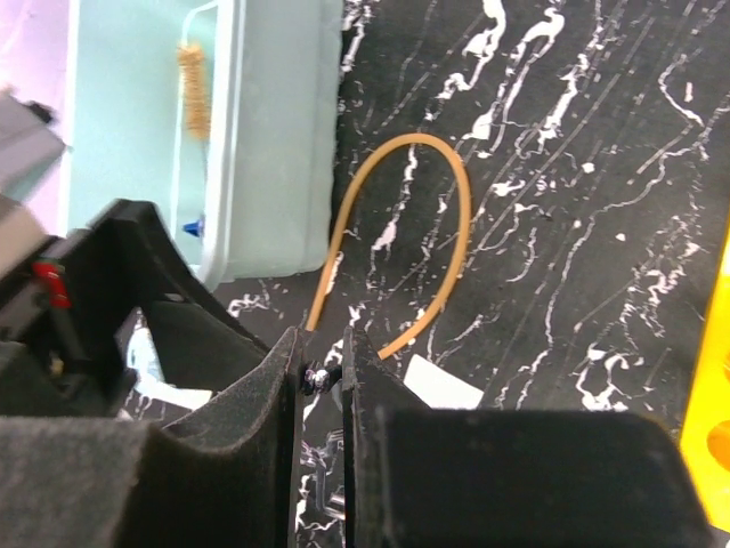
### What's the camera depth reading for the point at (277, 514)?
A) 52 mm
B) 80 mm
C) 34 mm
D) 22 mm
B

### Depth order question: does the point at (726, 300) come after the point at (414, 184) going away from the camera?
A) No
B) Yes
A

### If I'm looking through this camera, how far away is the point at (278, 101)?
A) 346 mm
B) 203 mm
A

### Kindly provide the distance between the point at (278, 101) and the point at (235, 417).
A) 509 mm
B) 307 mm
B

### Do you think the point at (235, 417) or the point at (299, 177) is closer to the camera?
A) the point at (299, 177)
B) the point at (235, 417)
B

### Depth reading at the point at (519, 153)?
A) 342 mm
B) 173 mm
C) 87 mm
A

